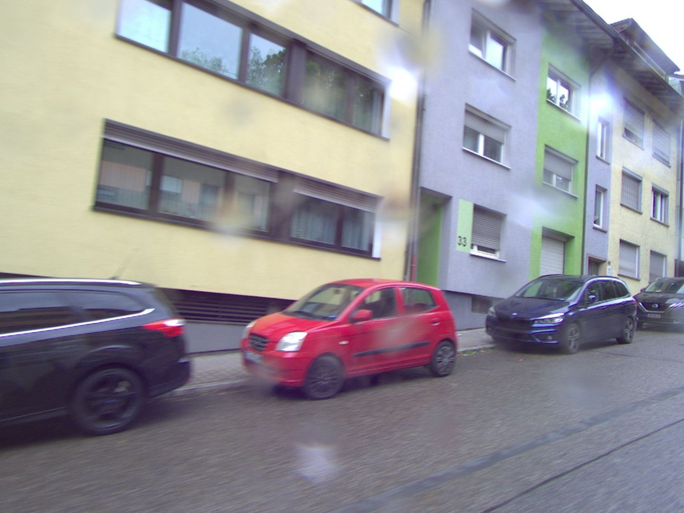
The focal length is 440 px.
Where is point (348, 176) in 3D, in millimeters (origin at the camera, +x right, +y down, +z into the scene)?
(139, -1710, 9947)

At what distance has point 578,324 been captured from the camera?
984 cm

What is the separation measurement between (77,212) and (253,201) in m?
3.45

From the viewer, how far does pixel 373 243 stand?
34.5 feet

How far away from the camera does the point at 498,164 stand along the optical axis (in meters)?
13.5

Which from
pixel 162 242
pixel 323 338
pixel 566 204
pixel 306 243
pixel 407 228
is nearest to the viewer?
pixel 323 338

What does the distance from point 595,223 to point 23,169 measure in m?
18.5

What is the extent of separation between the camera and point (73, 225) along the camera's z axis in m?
6.63

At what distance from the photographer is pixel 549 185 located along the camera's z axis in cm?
1528

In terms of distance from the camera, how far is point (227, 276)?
8136mm

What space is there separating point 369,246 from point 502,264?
5.15 meters

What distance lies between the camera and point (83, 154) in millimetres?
6709

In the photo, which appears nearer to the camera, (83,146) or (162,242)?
(83,146)

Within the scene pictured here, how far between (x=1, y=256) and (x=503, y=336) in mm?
10199

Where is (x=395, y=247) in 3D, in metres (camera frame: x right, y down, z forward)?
(1.28, -0.22, 10.75)

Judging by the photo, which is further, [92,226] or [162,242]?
[162,242]

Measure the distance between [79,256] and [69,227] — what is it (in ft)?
1.52

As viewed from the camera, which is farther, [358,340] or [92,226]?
[92,226]

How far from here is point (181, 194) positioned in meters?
8.29

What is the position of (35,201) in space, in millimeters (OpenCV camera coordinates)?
(-4536, -790, 6333)

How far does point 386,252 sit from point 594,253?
1080 cm

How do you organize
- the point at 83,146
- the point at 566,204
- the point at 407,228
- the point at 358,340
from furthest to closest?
the point at 566,204 → the point at 407,228 → the point at 83,146 → the point at 358,340

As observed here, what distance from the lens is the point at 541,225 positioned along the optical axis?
15.5 metres
